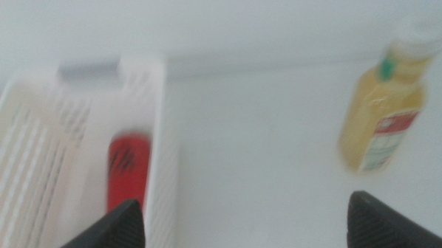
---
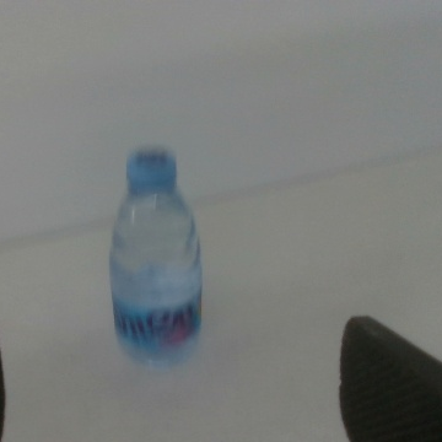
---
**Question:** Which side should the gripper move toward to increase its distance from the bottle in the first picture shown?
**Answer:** left

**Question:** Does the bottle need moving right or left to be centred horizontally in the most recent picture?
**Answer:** right

